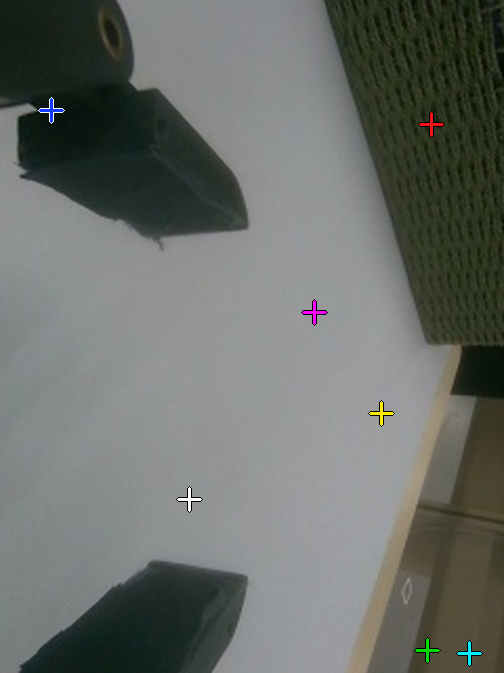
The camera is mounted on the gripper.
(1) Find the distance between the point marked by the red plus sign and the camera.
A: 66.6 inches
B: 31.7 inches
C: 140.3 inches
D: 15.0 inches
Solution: D
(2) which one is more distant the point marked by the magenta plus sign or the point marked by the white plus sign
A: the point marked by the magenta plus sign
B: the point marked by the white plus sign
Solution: A
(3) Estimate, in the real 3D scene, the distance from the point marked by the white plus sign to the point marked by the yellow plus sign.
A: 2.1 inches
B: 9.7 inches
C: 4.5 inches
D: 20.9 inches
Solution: B
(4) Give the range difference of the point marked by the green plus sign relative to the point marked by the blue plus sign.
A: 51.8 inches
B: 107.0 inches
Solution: A
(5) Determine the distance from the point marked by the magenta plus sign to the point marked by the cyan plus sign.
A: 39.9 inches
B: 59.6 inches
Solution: B
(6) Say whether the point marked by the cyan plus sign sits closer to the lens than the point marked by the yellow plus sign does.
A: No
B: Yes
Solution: A
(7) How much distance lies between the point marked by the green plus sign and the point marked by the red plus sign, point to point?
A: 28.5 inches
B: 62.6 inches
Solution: B
